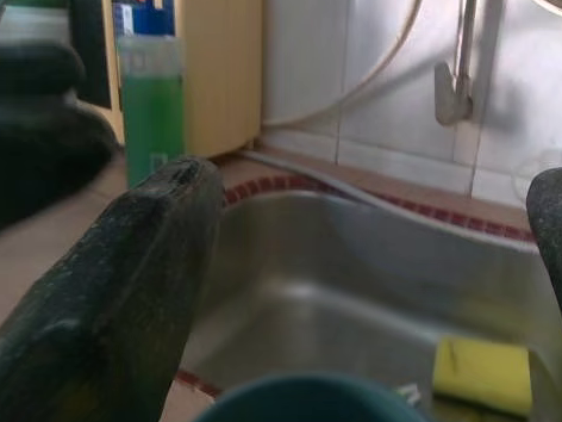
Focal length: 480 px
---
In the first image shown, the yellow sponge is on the right.
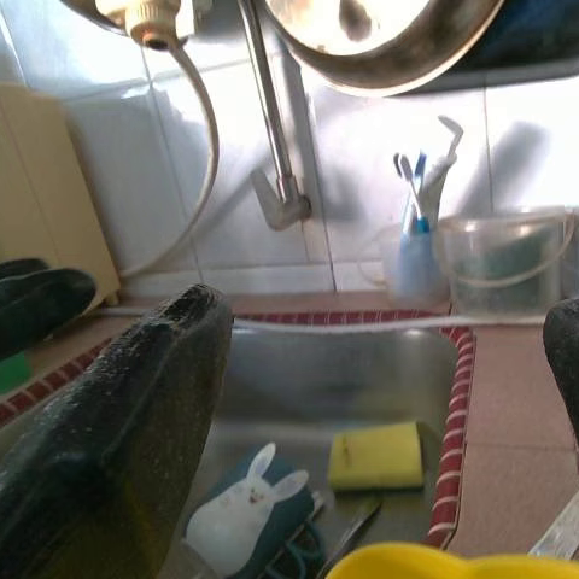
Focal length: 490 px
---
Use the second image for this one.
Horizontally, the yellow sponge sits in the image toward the right.
